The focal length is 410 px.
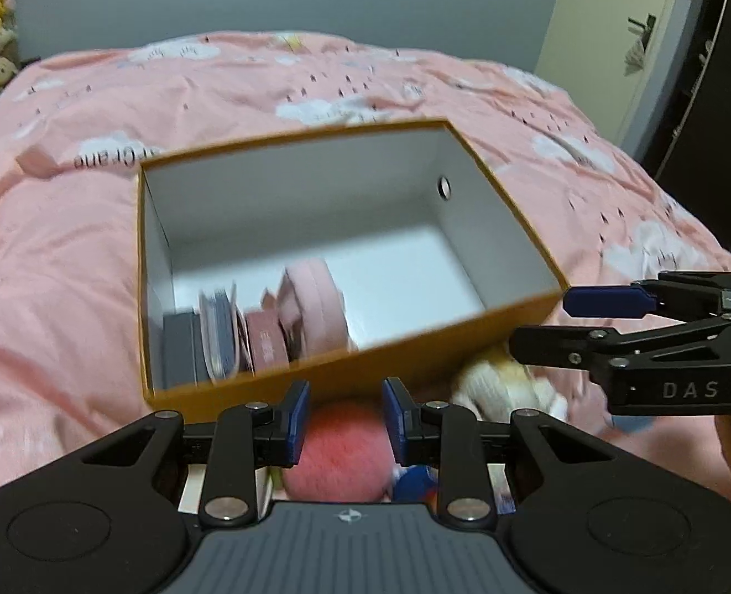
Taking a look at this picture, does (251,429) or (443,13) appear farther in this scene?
(443,13)

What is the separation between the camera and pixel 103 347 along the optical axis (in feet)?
0.738

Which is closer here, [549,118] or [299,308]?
[299,308]

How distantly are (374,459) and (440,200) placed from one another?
0.258 m

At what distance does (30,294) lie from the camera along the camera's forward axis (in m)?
0.204

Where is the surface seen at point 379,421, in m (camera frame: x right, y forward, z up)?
(0.010, 0.266, -0.083)

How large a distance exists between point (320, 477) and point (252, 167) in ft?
0.825

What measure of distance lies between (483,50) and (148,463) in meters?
1.835

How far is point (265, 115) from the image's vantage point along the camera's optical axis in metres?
0.541

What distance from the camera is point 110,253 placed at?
28.6cm

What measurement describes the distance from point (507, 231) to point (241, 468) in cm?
29.1

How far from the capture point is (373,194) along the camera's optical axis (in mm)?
408

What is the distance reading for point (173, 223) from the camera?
1.124 feet

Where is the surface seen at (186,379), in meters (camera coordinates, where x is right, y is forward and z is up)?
(-0.109, 0.232, -0.051)

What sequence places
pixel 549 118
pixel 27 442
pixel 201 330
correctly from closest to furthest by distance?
pixel 27 442, pixel 201 330, pixel 549 118

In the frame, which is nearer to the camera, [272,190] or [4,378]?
[4,378]

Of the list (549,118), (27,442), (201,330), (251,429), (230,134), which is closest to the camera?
(251,429)

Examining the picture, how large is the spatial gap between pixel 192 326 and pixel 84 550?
227mm

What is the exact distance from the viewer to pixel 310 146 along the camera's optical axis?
0.335 meters

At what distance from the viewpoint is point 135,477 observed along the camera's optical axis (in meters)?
0.060

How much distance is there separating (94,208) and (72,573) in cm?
38.1

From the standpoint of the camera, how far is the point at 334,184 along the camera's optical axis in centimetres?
38.1

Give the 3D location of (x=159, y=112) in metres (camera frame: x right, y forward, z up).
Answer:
(-0.268, 0.449, 0.241)
